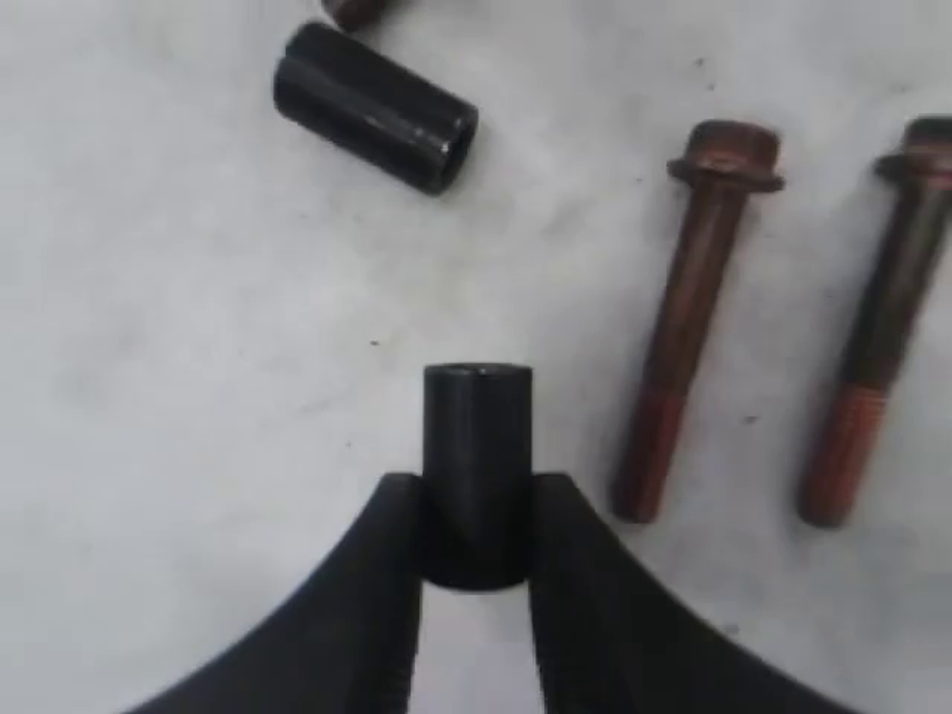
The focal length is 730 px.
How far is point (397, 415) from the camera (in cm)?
14.8
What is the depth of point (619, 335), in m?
0.14
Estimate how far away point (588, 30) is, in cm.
13.8
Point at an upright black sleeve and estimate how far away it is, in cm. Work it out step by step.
Location: (476, 446)
Edges: (476, 363), (476, 591)
Span in pixels = 591 - 363 = 228 px
Physical span ≈ 3.4 cm
Depth = focal length · physical span / span in pixels = 730 · 3.4 / 228 = 10.9 cm
